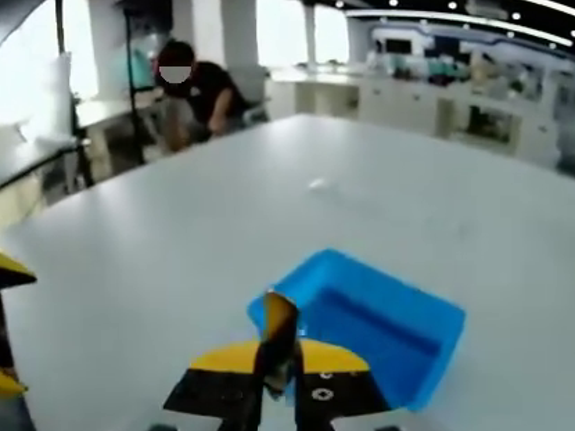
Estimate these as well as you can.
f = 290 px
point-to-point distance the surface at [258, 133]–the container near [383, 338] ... 80.7 centimetres.
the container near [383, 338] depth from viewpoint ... 27.4 centimetres.
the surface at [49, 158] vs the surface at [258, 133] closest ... The surface at [49, 158].
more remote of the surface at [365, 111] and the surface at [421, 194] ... The surface at [365, 111].
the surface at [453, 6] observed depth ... 356.0 centimetres.
